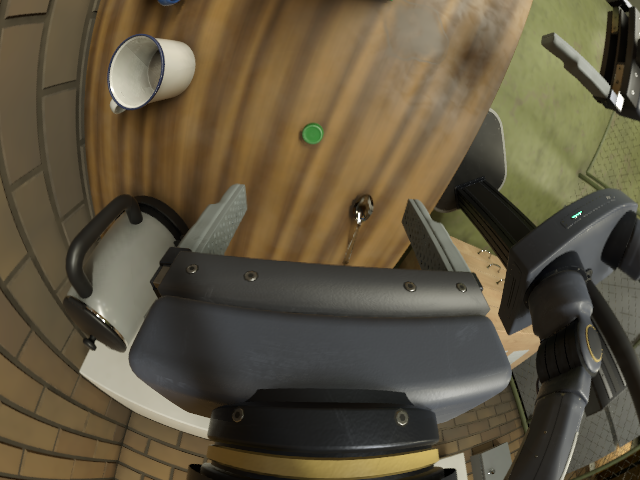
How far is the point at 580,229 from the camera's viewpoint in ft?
0.874

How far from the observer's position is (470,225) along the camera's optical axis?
4.613ft

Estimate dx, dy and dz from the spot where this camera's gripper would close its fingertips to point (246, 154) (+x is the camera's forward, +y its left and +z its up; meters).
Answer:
(0.138, 0.103, 0.089)

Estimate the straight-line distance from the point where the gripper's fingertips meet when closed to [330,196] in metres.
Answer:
0.179

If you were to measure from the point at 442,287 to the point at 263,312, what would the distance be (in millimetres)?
58

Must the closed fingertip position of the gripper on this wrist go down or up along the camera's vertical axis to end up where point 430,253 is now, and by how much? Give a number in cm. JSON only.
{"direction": "down", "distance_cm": 3.3}

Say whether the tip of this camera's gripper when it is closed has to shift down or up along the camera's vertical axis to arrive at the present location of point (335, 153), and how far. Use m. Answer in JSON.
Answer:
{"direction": "up", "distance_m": 0.087}

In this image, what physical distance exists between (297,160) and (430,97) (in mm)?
194

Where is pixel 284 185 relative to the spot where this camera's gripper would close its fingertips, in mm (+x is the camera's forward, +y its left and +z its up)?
(166, 54, 50)

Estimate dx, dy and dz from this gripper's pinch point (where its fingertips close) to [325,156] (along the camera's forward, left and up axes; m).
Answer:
(0.140, -0.003, 0.083)

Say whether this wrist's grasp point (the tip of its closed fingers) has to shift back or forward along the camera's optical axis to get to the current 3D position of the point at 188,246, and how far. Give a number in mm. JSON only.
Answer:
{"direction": "back", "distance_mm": 64}

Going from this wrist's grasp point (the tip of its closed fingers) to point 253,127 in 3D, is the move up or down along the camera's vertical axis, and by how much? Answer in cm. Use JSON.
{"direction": "up", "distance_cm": 11.8}

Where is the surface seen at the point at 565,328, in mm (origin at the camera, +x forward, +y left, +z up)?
(237, -417, -150)

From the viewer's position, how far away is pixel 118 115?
247 mm

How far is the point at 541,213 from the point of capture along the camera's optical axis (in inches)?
51.43

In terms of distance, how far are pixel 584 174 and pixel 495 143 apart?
1368 mm

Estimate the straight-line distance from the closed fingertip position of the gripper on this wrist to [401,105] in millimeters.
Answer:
195

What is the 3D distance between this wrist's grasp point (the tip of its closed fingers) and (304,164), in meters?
0.167

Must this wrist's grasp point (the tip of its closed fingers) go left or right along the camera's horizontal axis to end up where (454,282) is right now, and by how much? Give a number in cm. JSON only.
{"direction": "right", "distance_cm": 4.3}

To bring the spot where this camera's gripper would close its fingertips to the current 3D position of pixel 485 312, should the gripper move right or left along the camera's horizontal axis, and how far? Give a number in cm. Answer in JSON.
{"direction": "right", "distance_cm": 5.2}
